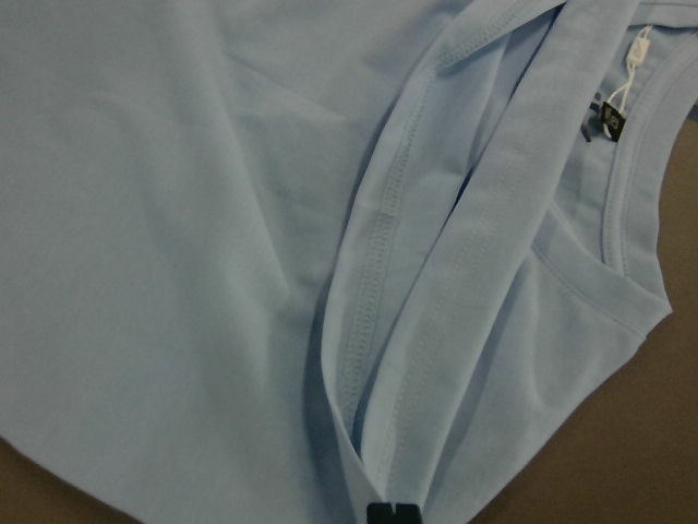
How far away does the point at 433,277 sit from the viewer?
21.4 cm

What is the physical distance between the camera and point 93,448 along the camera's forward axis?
0.185 m

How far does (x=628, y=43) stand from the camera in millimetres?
265

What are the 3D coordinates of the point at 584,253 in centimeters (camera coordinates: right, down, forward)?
(10.2, -0.3, 22.0)

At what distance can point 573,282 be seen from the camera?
215 millimetres

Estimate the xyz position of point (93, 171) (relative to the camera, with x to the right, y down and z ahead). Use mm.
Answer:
(-115, -40, 226)

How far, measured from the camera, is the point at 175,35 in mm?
255

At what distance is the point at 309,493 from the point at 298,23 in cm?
22.3

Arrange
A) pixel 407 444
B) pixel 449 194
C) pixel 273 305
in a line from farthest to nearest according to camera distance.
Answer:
pixel 449 194
pixel 273 305
pixel 407 444

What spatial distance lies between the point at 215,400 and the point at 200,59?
0.165 meters

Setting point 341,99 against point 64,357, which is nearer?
point 64,357

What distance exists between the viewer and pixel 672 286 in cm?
21.7

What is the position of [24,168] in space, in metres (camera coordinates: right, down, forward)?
(-0.145, -0.041, 0.224)

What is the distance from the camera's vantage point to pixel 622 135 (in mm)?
242

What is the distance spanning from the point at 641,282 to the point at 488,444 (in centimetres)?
9.8

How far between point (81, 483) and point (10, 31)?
221 mm

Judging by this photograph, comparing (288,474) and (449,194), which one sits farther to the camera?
(449,194)

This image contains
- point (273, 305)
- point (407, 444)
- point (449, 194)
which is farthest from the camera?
point (449, 194)

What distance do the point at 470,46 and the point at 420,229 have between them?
10.4 centimetres

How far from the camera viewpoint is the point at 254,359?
0.653 feet

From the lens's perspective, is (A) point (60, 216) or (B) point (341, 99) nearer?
(A) point (60, 216)

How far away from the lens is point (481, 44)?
25.5 cm

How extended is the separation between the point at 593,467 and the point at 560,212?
0.351 feet
